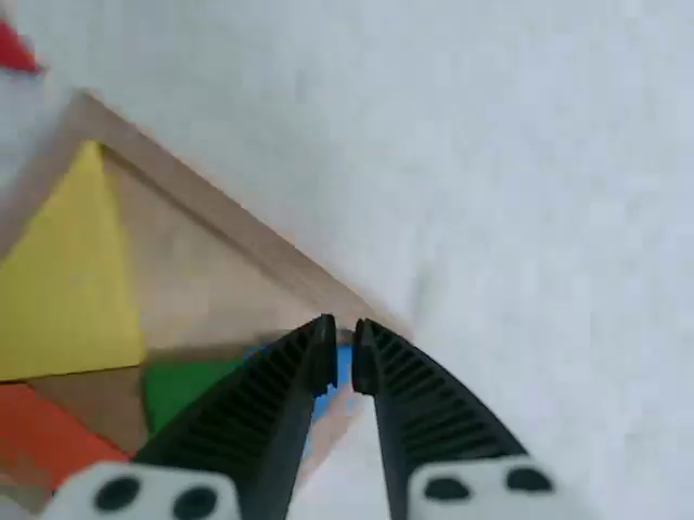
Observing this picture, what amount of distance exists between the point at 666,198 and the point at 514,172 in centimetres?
5.1

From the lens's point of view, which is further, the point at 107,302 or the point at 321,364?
the point at 107,302

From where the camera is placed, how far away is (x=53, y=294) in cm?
15.1

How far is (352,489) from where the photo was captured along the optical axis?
0.167 metres

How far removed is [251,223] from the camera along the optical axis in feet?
0.496

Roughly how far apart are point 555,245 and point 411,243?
0.155ft

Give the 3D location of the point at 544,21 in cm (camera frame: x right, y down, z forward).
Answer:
(5.7, -7.3, 15.1)

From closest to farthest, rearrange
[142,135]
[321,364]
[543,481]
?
[543,481] < [321,364] < [142,135]

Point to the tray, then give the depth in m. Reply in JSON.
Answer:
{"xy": [217, 207], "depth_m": 0.150}

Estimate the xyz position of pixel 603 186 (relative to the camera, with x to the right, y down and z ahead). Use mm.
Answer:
(79, -24, 158)

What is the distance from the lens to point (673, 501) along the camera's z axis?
17.4cm

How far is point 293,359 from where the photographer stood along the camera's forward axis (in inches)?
4.45

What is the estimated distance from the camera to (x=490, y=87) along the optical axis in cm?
15.2

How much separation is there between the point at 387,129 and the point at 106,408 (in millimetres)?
126

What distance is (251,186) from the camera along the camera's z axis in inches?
6.01

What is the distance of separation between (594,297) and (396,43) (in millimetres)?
104

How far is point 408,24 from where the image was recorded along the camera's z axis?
0.488 feet

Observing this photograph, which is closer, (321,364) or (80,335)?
(321,364)
